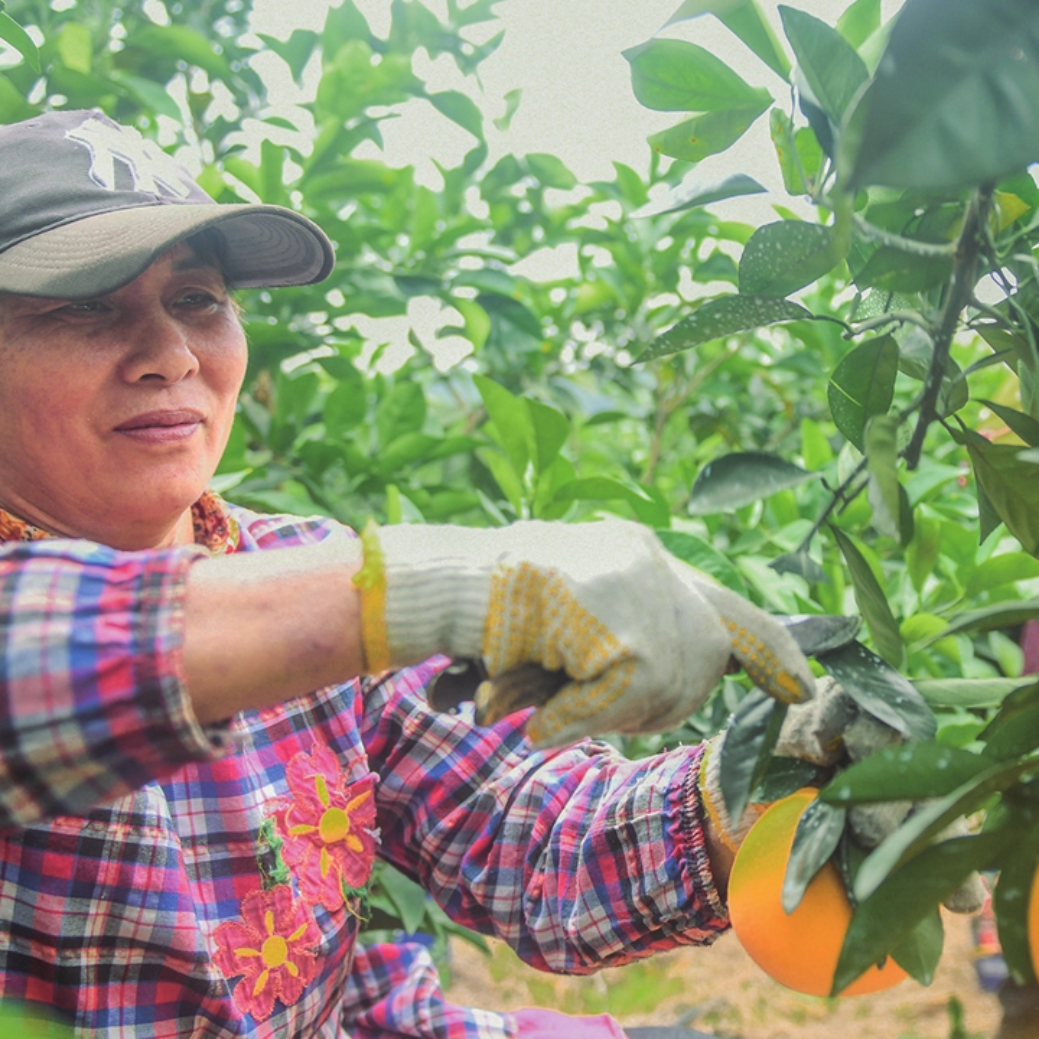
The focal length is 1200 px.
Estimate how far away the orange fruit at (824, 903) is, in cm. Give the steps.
Opposite edges: (774, 803), (868, 994)
Actual size ~ 13.0 cm
Apparent size = sqrt((868 - 774)**2 + (994 - 803)**2) = 213 px
Depth = focal length * actual size / apparent size = 1200 * 13.0 / 213 = 73.2 cm
